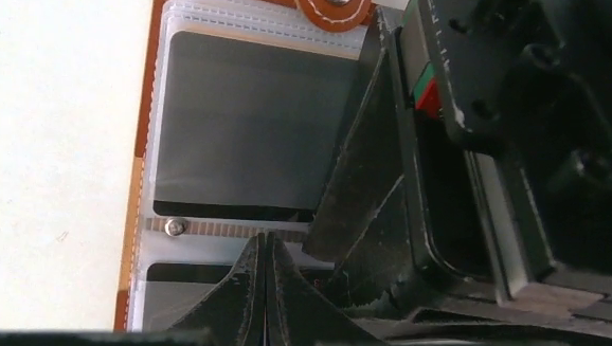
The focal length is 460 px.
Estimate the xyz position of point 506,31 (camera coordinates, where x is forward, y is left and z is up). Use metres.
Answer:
(0.081, -0.034, 0.024)

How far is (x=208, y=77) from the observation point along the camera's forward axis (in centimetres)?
13.2

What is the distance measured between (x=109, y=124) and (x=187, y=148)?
0.079 ft

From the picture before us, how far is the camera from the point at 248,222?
147 millimetres

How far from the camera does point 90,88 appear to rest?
0.127 metres

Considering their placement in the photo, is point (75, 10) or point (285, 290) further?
point (75, 10)

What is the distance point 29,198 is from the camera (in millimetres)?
128

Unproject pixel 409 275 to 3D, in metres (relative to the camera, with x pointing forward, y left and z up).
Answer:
(0.069, -0.015, -0.015)

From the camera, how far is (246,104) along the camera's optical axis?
0.450 feet

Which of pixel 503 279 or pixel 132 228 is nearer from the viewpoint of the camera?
pixel 503 279

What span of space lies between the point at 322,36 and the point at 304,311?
0.088m

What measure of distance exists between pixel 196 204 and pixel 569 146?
0.336 feet

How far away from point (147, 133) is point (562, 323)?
112 millimetres

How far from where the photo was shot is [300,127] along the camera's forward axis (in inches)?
5.70

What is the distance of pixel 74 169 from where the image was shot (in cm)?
13.1

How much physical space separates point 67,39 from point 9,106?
25mm

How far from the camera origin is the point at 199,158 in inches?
5.36

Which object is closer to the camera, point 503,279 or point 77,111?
point 503,279

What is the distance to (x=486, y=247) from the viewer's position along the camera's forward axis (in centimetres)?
6.6

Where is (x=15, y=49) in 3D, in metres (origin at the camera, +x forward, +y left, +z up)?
(0.118, 0.078, 0.033)

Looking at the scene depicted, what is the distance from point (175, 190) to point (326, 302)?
0.217ft

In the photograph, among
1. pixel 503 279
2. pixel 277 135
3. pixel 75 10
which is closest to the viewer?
pixel 503 279

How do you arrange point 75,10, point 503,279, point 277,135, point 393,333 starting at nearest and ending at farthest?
point 503,279 → point 393,333 → point 75,10 → point 277,135
